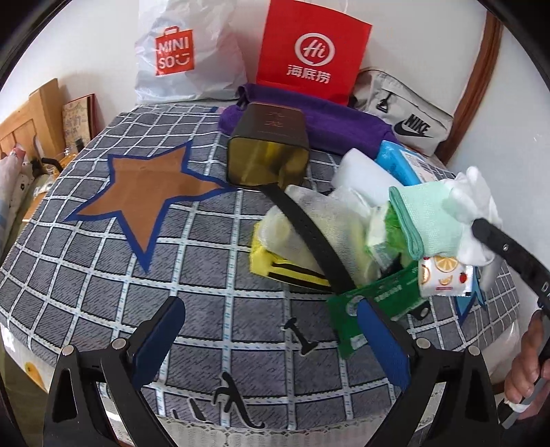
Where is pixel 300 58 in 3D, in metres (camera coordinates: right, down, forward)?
(0.063, -0.392, 0.330)

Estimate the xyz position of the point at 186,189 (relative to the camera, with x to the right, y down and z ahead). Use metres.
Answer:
(-0.089, -0.051, 0.205)

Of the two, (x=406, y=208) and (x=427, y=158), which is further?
(x=427, y=158)

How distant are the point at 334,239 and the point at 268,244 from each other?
0.187 feet

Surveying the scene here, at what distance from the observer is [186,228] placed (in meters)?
0.18

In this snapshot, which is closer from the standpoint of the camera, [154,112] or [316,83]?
[154,112]

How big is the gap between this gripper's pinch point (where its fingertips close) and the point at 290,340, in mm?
41

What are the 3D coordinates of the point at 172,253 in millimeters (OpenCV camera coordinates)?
(-82, 12, 161)

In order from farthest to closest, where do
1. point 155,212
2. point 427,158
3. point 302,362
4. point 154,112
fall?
point 427,158, point 154,112, point 155,212, point 302,362

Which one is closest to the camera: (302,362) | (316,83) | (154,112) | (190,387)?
(190,387)

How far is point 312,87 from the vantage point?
1.273 ft

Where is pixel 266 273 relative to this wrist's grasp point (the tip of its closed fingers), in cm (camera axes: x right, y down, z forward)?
(-0.3, -1.1, 1.7)

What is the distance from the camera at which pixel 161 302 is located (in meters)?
0.14

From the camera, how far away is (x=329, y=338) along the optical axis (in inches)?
5.69

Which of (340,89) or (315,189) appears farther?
(340,89)

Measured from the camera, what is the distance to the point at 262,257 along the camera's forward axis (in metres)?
0.15

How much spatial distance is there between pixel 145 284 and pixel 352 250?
16.7cm

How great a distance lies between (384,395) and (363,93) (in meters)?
0.59

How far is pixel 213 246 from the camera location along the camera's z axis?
171mm

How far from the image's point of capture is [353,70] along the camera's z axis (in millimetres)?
342

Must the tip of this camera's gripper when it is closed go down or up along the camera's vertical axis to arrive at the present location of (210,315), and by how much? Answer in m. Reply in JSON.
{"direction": "down", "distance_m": 0.019}

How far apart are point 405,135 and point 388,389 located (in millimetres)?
573

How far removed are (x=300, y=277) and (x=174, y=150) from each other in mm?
230

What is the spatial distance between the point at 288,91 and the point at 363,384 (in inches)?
20.54

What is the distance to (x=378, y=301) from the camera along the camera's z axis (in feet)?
0.46

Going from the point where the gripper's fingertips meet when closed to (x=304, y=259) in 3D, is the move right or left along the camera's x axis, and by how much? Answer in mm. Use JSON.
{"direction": "right", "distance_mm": 24}

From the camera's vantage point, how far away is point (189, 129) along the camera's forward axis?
282mm
